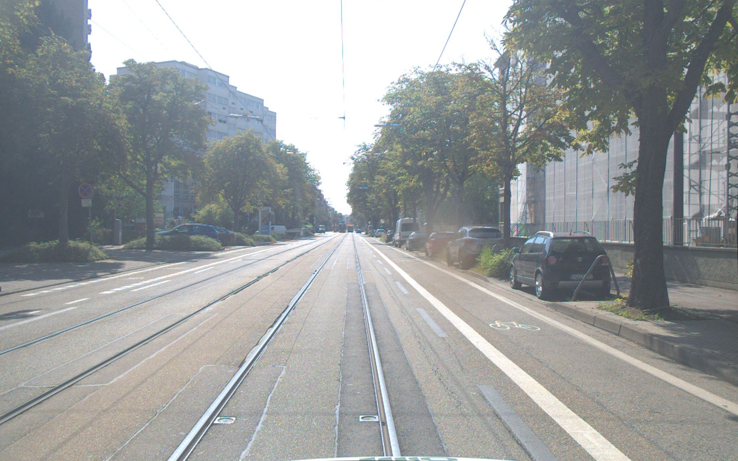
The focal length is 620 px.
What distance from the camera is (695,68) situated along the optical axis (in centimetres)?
1069

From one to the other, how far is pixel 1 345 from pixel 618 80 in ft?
34.9

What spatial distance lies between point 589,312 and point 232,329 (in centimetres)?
630

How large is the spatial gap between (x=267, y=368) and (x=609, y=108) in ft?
26.0

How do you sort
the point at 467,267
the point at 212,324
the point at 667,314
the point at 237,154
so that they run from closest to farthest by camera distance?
the point at 212,324, the point at 667,314, the point at 467,267, the point at 237,154

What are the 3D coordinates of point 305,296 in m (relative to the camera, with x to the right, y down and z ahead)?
(-1.53, 1.47, 13.69)

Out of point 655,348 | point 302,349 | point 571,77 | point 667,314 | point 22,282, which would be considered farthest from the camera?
point 22,282

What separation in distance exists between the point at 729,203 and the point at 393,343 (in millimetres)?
19176

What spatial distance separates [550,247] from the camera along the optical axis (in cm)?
1458

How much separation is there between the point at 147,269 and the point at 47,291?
7.07m

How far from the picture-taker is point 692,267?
55.1 feet

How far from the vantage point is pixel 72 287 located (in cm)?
1602

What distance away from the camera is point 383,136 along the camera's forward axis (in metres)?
38.5

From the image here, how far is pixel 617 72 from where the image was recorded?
40.4ft

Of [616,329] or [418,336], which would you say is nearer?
[418,336]

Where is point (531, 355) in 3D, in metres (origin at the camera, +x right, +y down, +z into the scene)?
(1.95, 1.53, 7.73)

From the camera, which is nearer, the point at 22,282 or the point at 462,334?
the point at 462,334

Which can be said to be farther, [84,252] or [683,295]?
[84,252]

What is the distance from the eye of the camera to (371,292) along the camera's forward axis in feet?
47.8

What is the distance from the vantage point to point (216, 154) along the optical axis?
62.6m

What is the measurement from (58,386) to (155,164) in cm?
3381

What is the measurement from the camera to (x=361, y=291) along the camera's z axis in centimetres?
1478

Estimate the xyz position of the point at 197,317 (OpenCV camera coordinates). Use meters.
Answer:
(-2.95, 1.45, 10.33)
